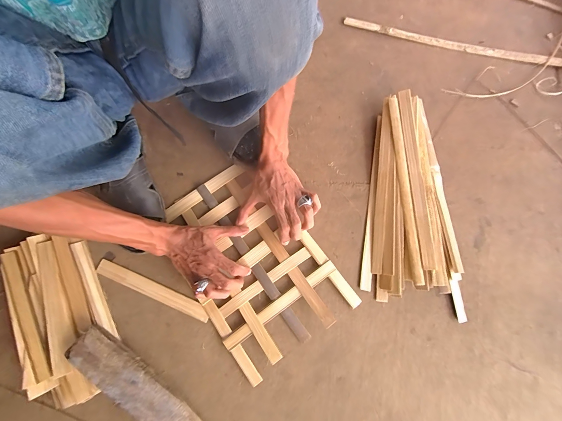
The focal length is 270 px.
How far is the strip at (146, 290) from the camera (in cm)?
47.9
